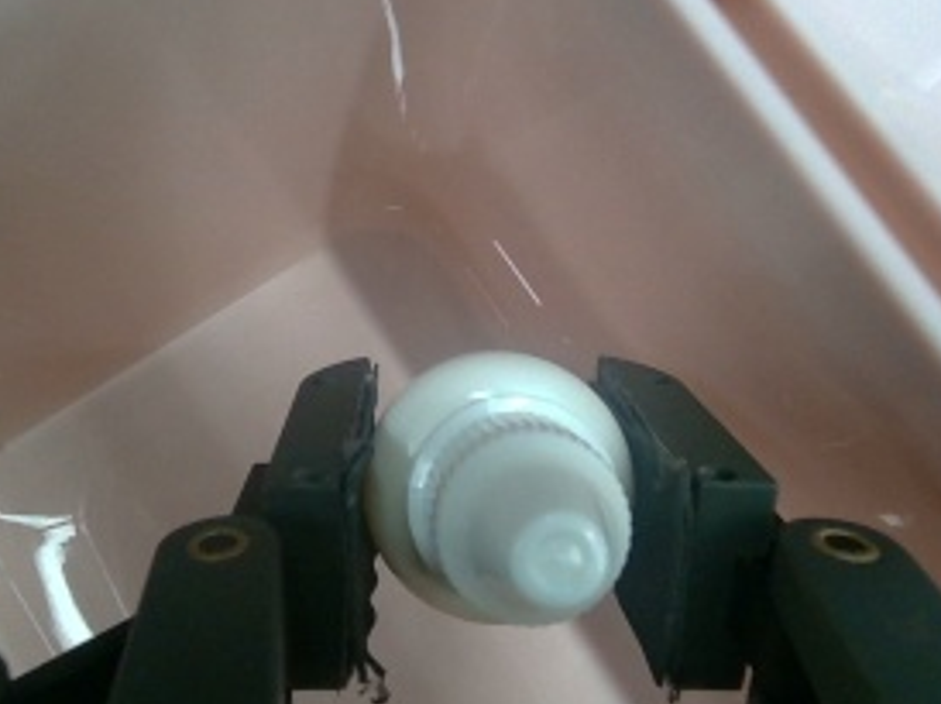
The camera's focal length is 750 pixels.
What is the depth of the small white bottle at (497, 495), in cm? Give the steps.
Physical span ~ 3.0 cm
Edge pixels: (497, 355), (497, 623)
Span in the image = 623 - 355 = 268 px
Distance = focal length * physical span / span in the image = 750 * 3.0 / 268 = 8.4 cm
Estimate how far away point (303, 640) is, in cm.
7.7
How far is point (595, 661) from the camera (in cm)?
18.0
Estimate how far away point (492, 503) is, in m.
0.075
